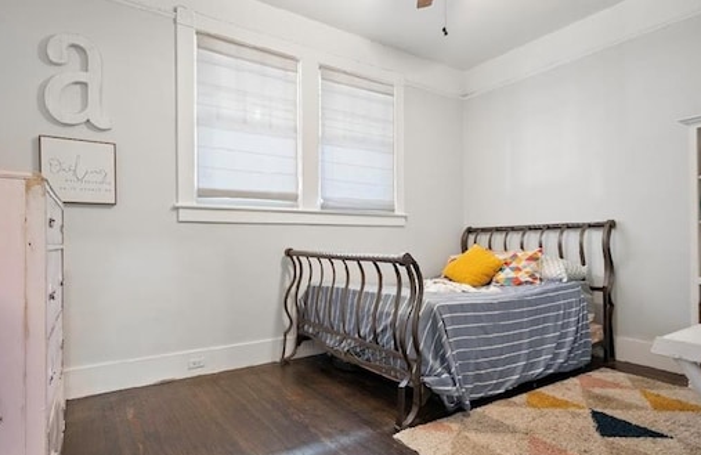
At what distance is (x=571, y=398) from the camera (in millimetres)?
2144

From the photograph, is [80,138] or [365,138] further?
[365,138]

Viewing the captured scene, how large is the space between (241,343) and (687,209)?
3100 millimetres

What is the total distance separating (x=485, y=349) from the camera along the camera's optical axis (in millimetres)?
2019

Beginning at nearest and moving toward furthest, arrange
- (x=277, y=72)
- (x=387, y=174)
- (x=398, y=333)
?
(x=398, y=333) → (x=277, y=72) → (x=387, y=174)

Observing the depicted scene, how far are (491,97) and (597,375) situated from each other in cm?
259

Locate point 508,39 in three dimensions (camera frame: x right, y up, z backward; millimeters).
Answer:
(1352, 1613, -3477)

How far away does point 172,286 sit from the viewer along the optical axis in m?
2.44

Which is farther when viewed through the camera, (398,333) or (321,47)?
(321,47)

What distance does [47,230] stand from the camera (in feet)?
3.28

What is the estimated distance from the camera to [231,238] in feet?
8.79

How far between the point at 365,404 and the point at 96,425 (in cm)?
133

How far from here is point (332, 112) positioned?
10.6ft

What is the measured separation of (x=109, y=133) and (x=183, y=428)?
67.7 inches

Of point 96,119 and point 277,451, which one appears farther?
point 96,119

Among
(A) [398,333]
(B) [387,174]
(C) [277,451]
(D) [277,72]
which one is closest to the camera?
(C) [277,451]

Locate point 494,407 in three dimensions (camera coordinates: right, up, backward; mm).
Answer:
(745, -938, -2018)

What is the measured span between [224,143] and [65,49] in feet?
3.25

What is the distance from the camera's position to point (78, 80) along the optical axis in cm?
220

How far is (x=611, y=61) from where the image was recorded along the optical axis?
10.0 ft

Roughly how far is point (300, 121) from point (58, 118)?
153 cm

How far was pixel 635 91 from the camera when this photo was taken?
2932 mm

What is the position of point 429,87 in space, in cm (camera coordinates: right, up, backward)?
(75, 133, -383)
